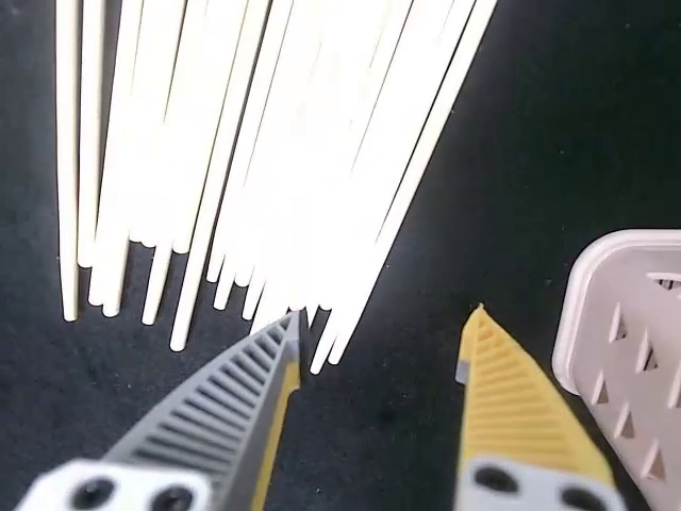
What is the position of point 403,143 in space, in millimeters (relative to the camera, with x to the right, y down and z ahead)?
(25, -35, 159)

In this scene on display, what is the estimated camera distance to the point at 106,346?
19.4 cm

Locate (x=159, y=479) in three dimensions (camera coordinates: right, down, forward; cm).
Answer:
(-2.6, 3.5, 7.3)

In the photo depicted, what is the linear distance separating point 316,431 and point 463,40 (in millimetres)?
162

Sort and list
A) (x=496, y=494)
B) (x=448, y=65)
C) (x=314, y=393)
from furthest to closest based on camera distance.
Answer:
(x=314, y=393)
(x=448, y=65)
(x=496, y=494)

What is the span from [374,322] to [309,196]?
5.7 cm

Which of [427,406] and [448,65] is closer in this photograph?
[448,65]

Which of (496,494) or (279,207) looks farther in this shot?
(279,207)

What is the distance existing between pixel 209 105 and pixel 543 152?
0.362ft

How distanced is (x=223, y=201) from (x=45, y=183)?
0.062m

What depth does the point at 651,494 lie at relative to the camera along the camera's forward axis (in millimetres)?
136

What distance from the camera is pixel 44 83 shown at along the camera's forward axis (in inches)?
6.11

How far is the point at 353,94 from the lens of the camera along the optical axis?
0.501ft

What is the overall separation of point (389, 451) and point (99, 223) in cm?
15.2

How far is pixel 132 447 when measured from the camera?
0.084m

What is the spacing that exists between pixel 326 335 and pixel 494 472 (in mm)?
116

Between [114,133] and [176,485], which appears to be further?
[114,133]

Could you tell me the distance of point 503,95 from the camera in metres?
0.154

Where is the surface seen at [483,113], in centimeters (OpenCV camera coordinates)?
(5.0, -4.4, 15.6)

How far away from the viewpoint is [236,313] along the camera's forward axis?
0.187 meters

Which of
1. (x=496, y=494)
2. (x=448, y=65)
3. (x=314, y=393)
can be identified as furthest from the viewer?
(x=314, y=393)

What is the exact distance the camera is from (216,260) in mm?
177

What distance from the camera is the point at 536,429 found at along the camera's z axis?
8.9 centimetres
